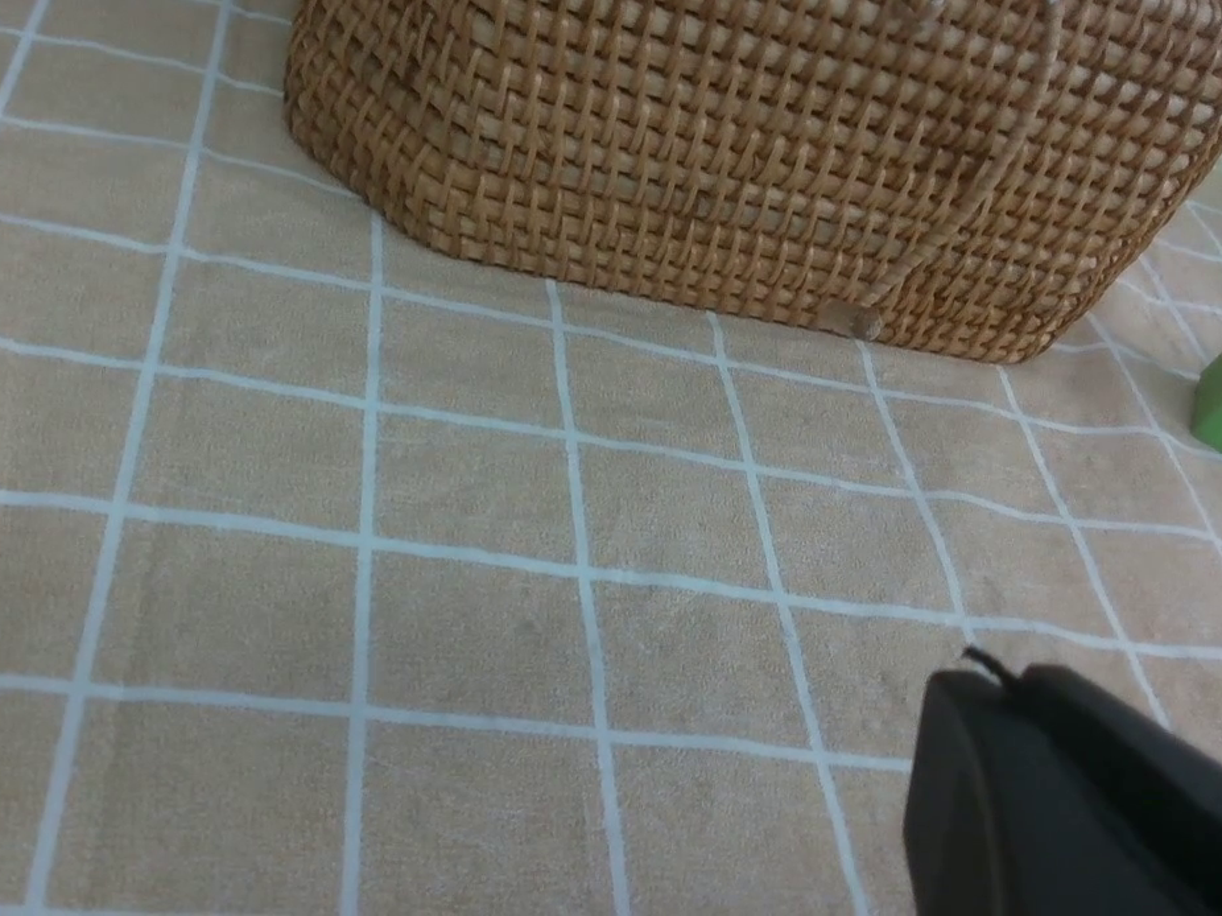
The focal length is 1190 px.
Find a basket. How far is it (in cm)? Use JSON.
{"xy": [739, 137], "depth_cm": 28.2}
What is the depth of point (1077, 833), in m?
0.084
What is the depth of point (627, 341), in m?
0.327
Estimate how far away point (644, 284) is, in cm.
32.3
